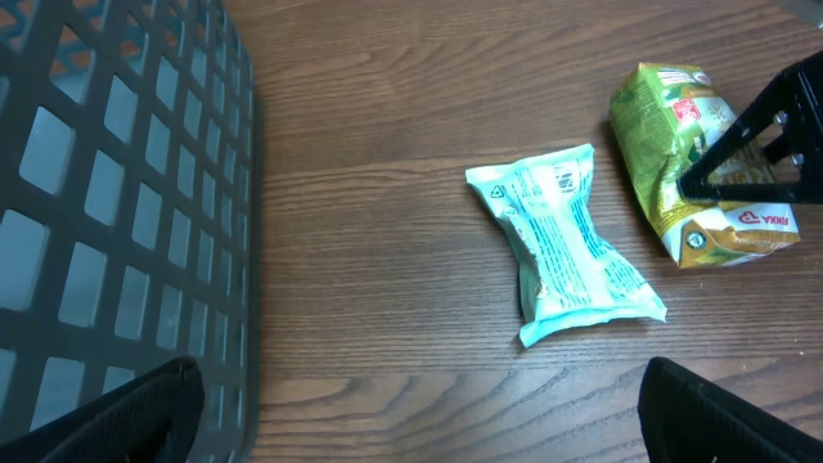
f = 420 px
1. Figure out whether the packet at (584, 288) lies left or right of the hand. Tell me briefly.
The answer is right.
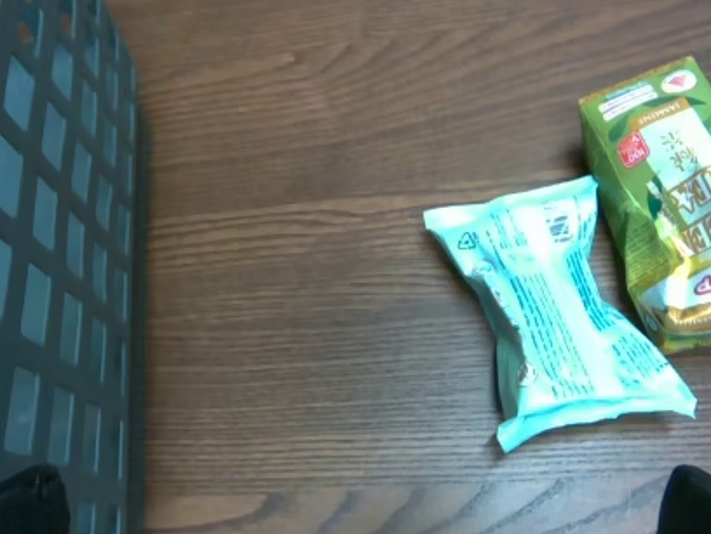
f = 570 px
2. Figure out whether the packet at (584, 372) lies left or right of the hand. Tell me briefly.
The answer is right.
